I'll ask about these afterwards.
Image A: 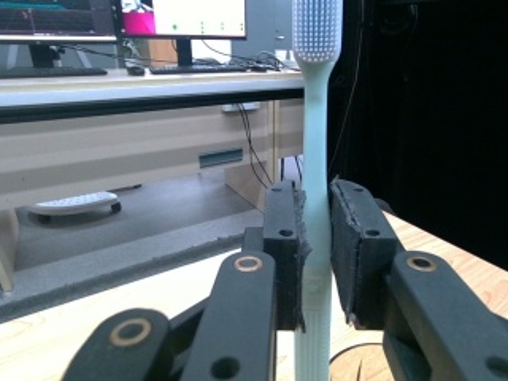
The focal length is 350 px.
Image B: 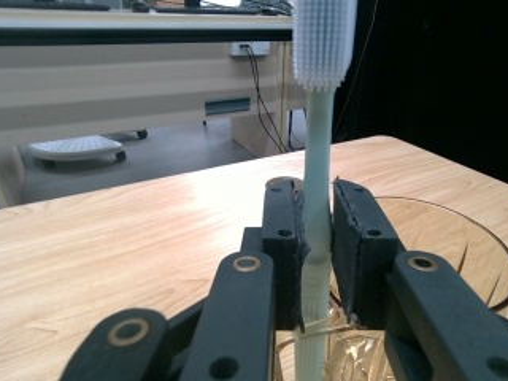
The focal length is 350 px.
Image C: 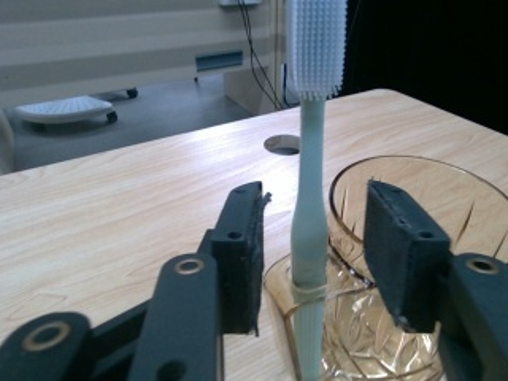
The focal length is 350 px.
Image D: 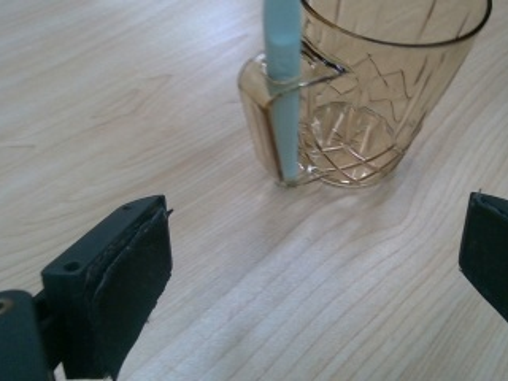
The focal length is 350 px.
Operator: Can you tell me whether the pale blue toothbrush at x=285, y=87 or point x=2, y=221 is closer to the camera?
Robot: the pale blue toothbrush at x=285, y=87
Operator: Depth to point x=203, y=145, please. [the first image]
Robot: approximately 1.57 meters
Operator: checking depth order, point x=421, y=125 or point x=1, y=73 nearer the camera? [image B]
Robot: point x=1, y=73
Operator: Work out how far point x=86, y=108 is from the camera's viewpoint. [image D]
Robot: approximately 0.24 meters
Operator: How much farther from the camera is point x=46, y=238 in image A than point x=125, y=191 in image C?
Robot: 1.41 meters
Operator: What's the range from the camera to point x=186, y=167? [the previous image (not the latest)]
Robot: approximately 0.36 meters
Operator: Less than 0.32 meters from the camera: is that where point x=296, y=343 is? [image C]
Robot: yes
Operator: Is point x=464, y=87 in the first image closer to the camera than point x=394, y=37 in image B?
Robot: yes
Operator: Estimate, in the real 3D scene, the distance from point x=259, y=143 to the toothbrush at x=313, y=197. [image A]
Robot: approximately 1.61 meters
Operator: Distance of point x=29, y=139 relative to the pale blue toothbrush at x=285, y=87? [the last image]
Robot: approximately 0.18 meters
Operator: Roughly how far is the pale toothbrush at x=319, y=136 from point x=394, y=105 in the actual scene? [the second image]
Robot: approximately 1.59 meters
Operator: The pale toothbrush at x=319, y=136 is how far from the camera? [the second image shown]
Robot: approximately 0.09 meters
